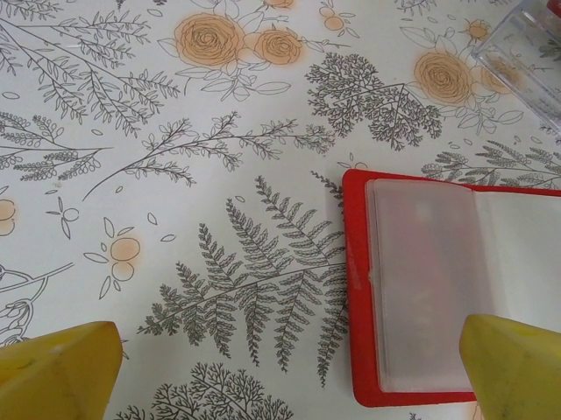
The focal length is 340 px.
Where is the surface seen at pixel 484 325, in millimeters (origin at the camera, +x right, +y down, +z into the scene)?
(50, 28, 84)

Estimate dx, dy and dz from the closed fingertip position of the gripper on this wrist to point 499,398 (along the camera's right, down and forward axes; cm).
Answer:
(4.9, 1.0, -1.5)

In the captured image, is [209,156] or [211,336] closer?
[211,336]

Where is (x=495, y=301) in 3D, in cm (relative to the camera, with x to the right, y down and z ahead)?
(10.9, 4.7, 17.3)

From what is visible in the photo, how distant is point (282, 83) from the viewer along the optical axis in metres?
0.197

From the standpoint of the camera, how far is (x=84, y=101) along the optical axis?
0.176 metres

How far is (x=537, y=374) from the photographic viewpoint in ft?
0.219

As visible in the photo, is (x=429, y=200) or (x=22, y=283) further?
(x=429, y=200)

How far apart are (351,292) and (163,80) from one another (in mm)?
149

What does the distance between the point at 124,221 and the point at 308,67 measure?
135mm

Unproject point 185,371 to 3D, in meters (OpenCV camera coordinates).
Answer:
(-0.042, 0.068, 0.144)

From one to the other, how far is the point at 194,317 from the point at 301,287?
5.1cm

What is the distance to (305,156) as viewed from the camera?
0.184m

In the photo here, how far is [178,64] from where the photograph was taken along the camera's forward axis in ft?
0.627

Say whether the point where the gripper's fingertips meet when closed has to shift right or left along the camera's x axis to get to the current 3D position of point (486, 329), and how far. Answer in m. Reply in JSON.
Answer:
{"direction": "right", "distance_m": 0.048}

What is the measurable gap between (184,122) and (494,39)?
0.714 ft

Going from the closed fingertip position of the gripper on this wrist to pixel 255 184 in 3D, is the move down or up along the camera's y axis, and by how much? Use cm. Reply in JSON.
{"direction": "up", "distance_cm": 4.8}

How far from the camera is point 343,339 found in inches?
6.18

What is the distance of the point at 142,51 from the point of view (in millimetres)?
190

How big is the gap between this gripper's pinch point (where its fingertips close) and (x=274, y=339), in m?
0.064

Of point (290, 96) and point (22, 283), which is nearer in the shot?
point (22, 283)

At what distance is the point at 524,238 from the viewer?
0.186 m

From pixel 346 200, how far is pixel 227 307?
0.253 feet

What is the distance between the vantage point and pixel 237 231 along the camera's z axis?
166mm

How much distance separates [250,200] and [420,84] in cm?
13.2
